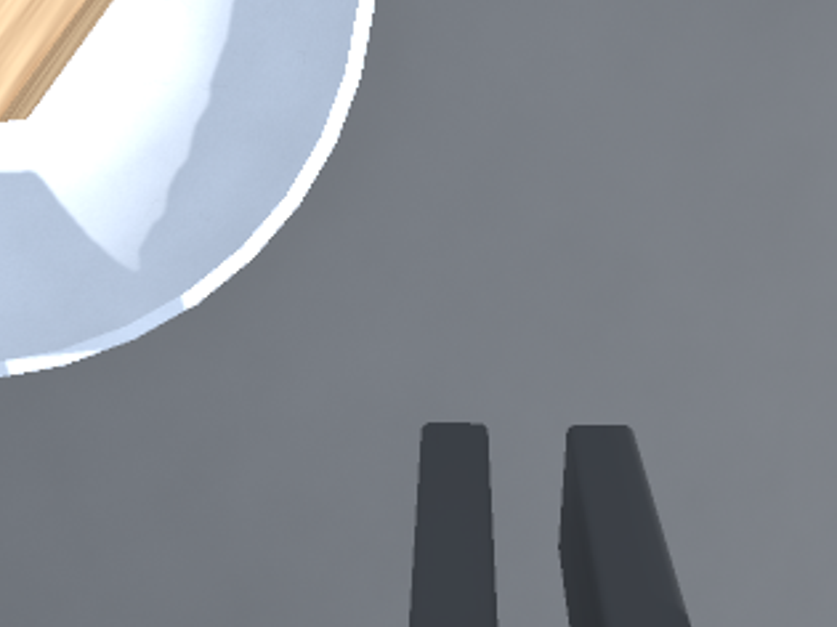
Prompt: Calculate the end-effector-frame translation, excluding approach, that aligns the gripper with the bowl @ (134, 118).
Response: Move 8.2cm left and 2.2cm up.

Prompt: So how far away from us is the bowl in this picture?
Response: Around 21.5cm.

